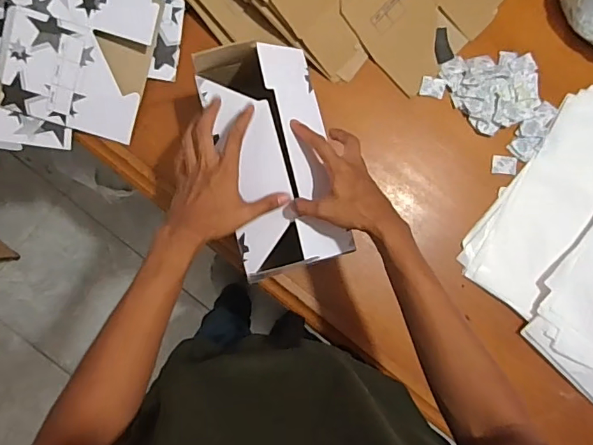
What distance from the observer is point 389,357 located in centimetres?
73.6

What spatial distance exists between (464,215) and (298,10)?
40.7 centimetres

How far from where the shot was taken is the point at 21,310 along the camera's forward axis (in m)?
1.467

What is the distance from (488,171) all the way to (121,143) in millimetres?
577

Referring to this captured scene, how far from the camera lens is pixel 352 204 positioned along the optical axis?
20.89 inches

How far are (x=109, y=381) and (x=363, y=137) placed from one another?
0.524 meters

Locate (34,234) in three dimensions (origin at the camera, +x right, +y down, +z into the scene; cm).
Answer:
(-80.4, 3.8, 146.7)

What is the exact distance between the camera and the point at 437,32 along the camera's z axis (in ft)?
2.508

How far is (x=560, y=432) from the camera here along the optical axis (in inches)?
29.12

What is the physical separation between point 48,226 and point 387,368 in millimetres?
1176

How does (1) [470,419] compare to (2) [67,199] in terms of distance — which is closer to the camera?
(1) [470,419]

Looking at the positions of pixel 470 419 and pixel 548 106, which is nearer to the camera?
pixel 470 419

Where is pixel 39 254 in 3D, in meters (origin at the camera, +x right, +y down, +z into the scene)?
(-0.790, 0.097, 1.467)

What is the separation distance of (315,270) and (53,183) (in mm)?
1054

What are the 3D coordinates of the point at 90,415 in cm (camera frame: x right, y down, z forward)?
(-17.5, 16.4, 40.6)

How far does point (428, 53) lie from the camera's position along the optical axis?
0.761 metres

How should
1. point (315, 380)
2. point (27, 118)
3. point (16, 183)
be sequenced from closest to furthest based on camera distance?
point (315, 380)
point (27, 118)
point (16, 183)

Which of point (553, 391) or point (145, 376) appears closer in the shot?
point (145, 376)

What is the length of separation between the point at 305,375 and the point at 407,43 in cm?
55.5

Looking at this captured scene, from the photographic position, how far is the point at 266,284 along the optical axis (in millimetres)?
740

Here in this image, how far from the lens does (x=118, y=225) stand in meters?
1.483

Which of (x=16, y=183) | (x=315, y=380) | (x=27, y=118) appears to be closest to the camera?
(x=315, y=380)

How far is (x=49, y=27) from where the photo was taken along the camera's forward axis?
26.27 inches
